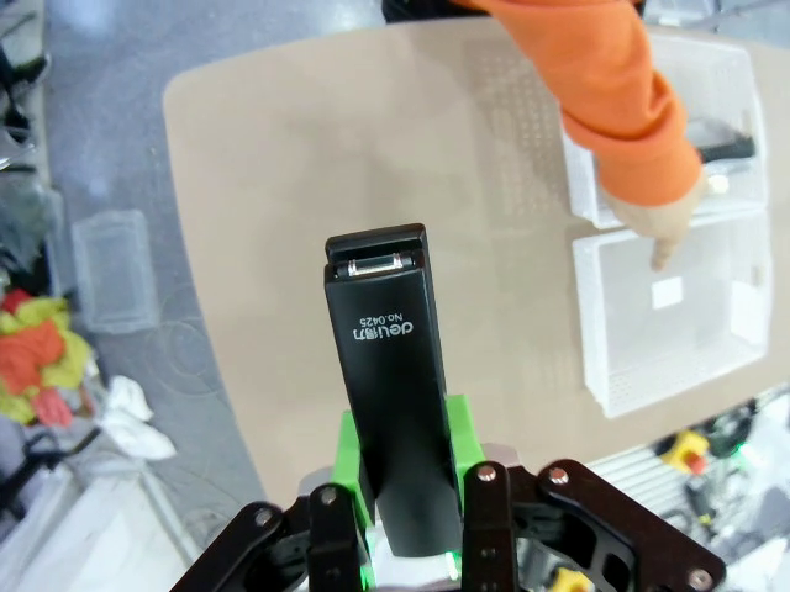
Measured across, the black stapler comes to 1.0 inches.
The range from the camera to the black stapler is 4.7 inches.
